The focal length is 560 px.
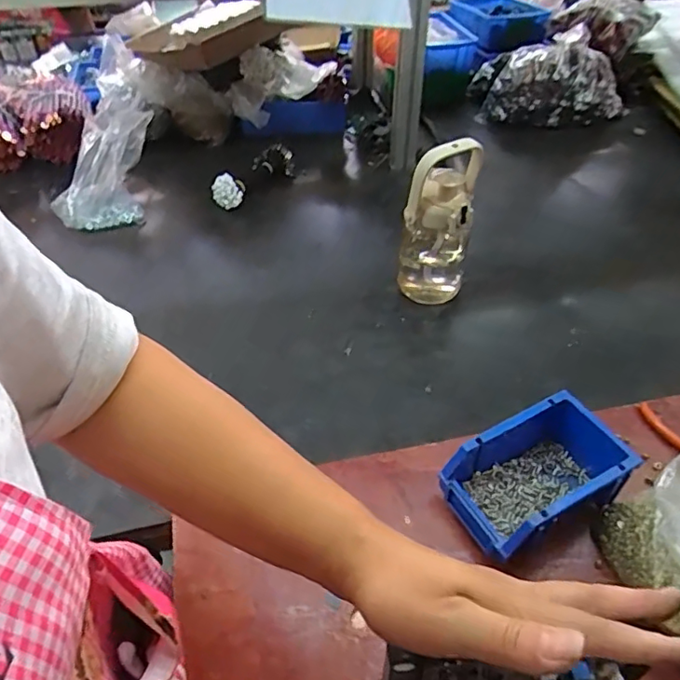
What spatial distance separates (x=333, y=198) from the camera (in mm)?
1065

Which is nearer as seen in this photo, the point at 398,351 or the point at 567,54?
the point at 398,351

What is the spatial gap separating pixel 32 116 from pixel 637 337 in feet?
3.73

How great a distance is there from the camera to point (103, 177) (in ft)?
3.34

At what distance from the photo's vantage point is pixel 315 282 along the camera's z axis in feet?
2.98

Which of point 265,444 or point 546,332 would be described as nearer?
point 265,444

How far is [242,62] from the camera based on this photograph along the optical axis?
1054 mm

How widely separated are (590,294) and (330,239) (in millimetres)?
438

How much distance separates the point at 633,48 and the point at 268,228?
997mm

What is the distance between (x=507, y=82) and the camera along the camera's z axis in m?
1.19

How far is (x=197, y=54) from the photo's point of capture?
99.7cm

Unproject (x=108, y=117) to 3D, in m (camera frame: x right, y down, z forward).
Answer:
(-0.407, -0.391, 0.985)

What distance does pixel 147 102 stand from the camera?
1098 millimetres

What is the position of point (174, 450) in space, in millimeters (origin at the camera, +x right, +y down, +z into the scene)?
(-101, 67, 342)

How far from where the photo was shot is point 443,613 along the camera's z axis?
266 mm

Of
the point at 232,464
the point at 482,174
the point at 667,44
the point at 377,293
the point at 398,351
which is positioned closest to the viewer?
the point at 232,464

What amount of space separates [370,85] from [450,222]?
2.318 feet

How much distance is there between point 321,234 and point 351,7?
13.74 inches

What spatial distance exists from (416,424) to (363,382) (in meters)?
0.09

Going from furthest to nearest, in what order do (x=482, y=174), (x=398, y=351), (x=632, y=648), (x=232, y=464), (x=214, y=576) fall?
(x=482, y=174), (x=398, y=351), (x=214, y=576), (x=232, y=464), (x=632, y=648)

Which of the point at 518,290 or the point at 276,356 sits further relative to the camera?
the point at 518,290

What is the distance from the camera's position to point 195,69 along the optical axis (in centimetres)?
104.4

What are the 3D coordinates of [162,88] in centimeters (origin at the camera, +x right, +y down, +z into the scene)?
(-34.1, -48.5, 107.7)
